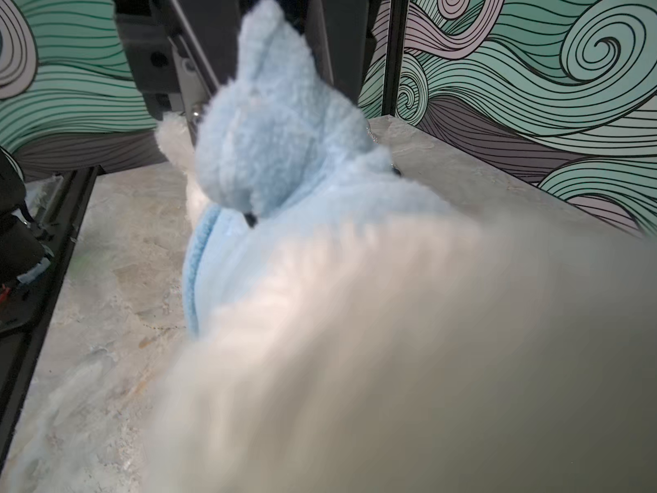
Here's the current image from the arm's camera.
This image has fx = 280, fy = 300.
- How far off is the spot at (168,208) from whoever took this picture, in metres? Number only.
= 0.462
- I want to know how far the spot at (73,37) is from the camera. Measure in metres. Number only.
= 0.468
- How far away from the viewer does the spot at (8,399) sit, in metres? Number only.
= 0.247
